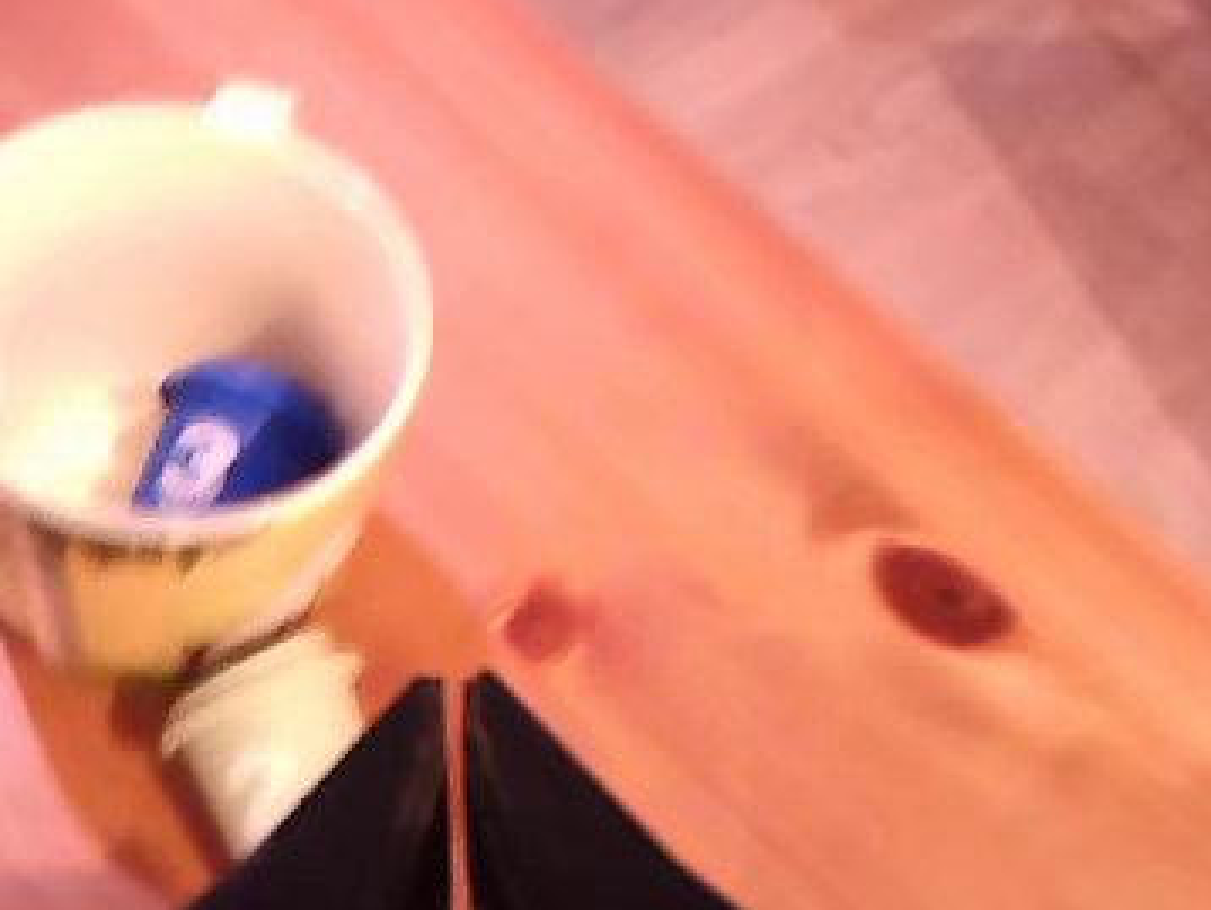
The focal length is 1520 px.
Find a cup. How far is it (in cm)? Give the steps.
Location: (143, 238)
Endpoints: (73, 112), (290, 622)
Apparent span = √((290 - 73)² + (622 - 112)²) = 554 px
Actual span ≈ 9.2 cm
Depth = focal length × actual span / apparent span = 1520 × 9.2 / 554 = 25.2 cm
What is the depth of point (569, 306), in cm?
34.3
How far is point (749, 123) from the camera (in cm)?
140.0
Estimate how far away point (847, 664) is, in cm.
30.3
